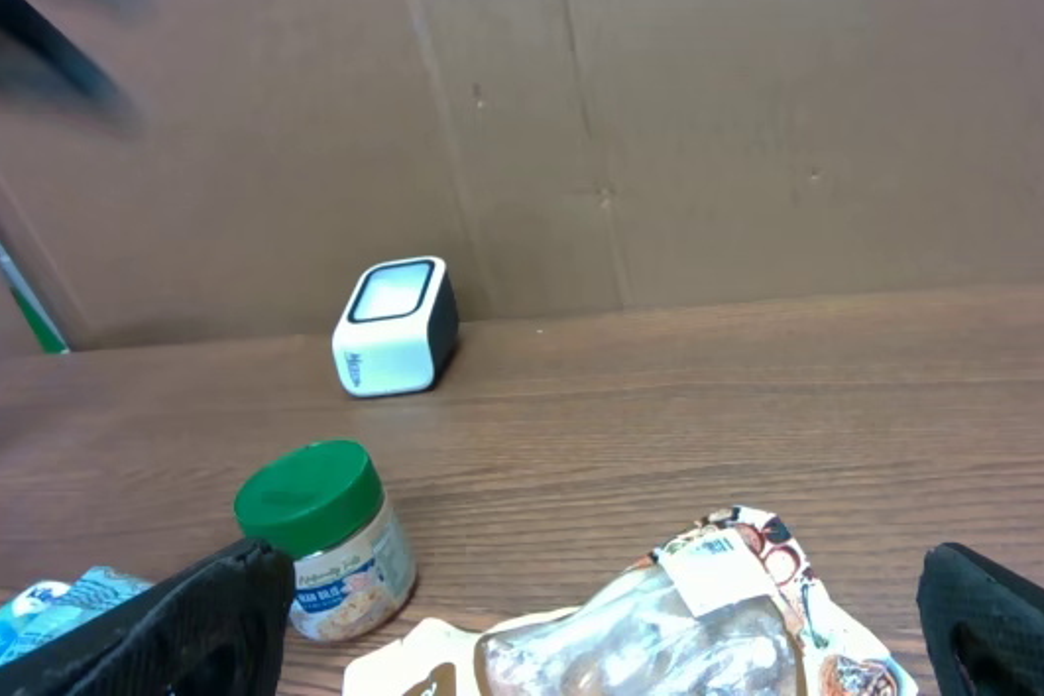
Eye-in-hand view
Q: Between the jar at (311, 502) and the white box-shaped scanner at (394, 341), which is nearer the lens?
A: The jar
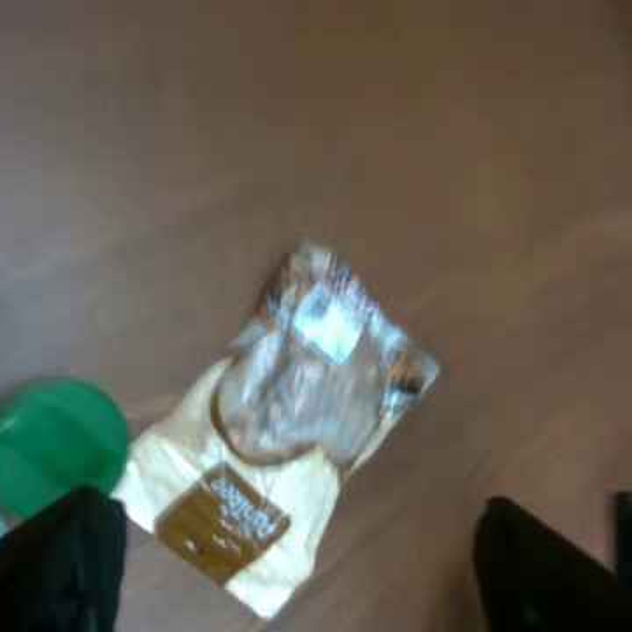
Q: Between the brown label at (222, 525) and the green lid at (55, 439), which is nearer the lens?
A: The green lid
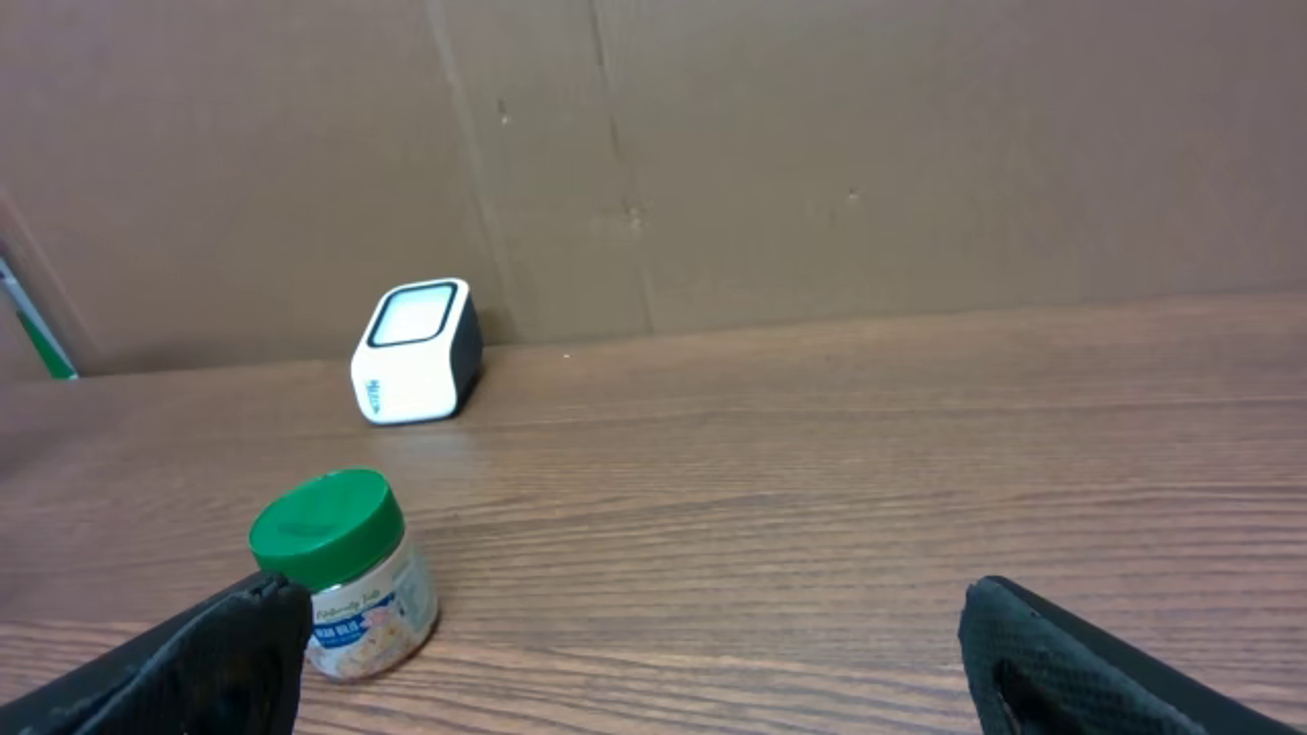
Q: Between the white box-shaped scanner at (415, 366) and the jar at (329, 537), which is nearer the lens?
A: The jar
